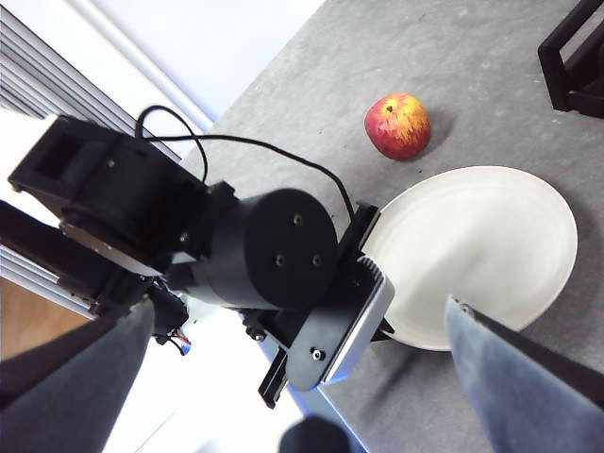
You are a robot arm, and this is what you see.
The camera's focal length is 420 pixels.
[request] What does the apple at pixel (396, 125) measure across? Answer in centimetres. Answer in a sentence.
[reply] The span of the apple at pixel (396, 125) from edge to edge is 6.8 cm.
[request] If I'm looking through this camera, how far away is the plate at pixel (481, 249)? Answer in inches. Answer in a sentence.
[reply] From where the picture was taken, the plate at pixel (481, 249) is about 15.7 in away.
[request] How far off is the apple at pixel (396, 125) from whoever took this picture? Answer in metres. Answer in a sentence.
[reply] The camera is separated from the apple at pixel (396, 125) by 0.479 m.
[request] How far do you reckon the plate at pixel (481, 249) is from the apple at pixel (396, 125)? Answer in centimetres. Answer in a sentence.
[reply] The real-world distance between the plate at pixel (481, 249) and the apple at pixel (396, 125) is approximately 16.8 cm.
